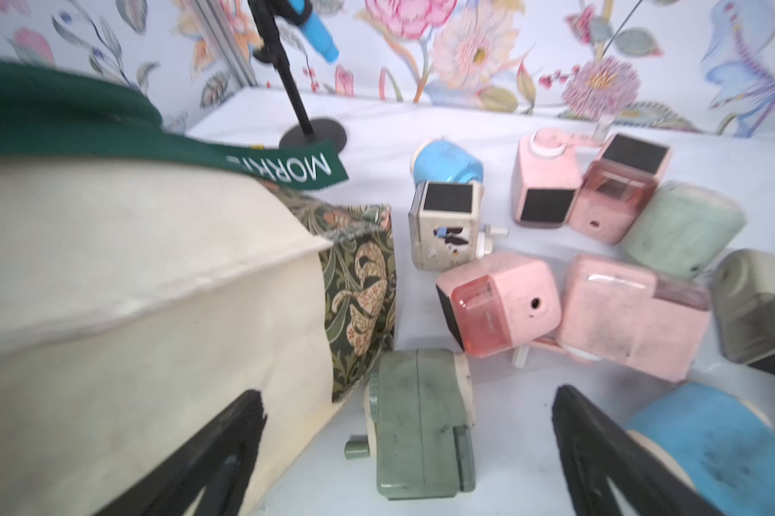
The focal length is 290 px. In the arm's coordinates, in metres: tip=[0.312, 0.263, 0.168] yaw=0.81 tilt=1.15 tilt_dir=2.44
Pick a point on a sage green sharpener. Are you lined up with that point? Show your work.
Sage green sharpener: at (417, 391)
Going straight down, the gripper lands at: (429, 451)
Gap right in the picture ≈ -0.006 m
Gap up in the picture ≈ 0.031 m
Picture right, in the arm's axes = (cos(yaw), sin(yaw)) = (cos(0.81), sin(0.81)) = (0.689, 0.724)
Picture up, in the arm's axes = (-sin(yaw), cos(yaw)) = (-0.724, 0.689)
Move = gap right × picture right + gap up × picture up = -0.006 × (0.689, 0.724) + 0.031 × (-0.724, 0.689) = (-0.027, 0.017) m
Goal = tip + move = (0.312, 0.263) + (-0.027, 0.017) = (0.285, 0.280) m
Distance to move = √((-0.027)² + 0.017²) = 0.032 m
Lined up (within 0.02 m)? 0.032 ≥ 0.02, so no
